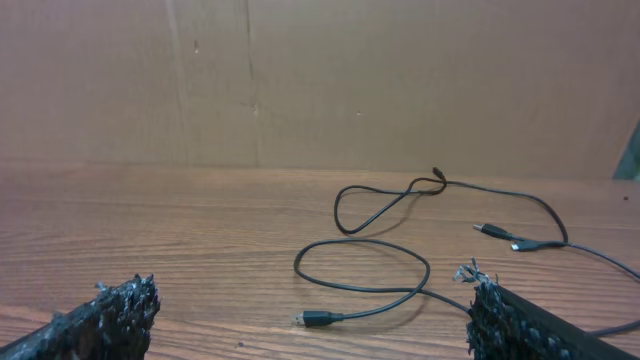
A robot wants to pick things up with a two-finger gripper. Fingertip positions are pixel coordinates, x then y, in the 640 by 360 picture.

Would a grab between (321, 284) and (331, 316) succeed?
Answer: No

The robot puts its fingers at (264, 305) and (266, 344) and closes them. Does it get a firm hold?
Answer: No

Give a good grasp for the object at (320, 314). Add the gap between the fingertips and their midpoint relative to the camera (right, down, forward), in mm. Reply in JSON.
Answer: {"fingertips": [[321, 301], [324, 344]], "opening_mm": 49, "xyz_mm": [6, 136, 307]}

